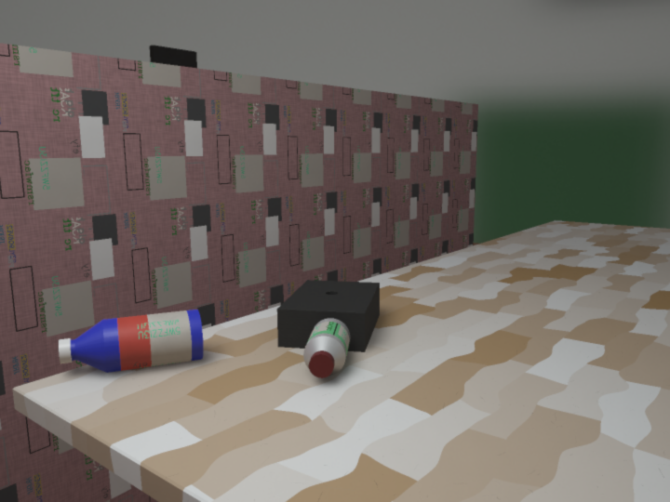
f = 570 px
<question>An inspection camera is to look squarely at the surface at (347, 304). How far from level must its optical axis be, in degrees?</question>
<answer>90</answer>
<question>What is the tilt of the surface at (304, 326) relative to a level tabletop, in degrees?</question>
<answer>90</answer>
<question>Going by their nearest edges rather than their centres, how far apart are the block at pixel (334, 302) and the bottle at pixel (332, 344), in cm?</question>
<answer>1.6</answer>
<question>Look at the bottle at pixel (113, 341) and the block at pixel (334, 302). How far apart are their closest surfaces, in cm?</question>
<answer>11.0</answer>
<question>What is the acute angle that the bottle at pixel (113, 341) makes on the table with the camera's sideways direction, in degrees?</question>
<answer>22</answer>
